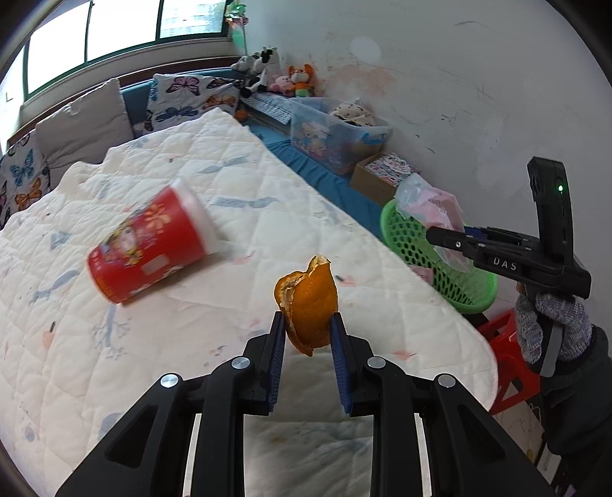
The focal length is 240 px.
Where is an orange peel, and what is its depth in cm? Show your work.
Location: (309, 302)
Edges: (284, 315), (337, 297)
Apparent span = sqrt((337 - 284)^2 + (315 - 297)^2) = 56 px
True span: about 3.0 cm
Distance = focal length * true span / apparent span = 240 * 3.0 / 56 = 12.9 cm
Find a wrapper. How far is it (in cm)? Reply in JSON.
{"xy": [428, 203], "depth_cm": 20.5}
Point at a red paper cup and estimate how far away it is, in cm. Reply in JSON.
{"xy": [153, 245], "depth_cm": 16.0}
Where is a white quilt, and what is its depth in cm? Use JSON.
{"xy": [230, 184], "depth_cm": 31.7}
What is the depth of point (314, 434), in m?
0.14
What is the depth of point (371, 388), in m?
0.07
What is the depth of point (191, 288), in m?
0.21
